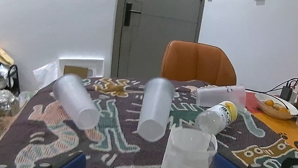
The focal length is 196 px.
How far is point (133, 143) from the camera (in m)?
0.39
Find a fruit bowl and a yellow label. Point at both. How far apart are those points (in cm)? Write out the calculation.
Fruit bowl: at (276, 106), depth ≈ 66.1 cm
Yellow label: at (218, 116), depth ≈ 41.9 cm
Offset across the image ≈ 35.1 cm
Depth offset = 66.1 - 41.9 = 24.2 cm
Distance = √(offset across the image² + depth offset²) = √(35.1² + 24.2²) = 42.6 cm
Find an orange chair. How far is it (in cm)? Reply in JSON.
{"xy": [198, 66], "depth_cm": 108.1}
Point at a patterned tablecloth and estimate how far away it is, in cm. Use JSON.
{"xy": [47, 142], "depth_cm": 33.9}
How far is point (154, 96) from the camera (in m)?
0.45
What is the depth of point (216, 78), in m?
1.09
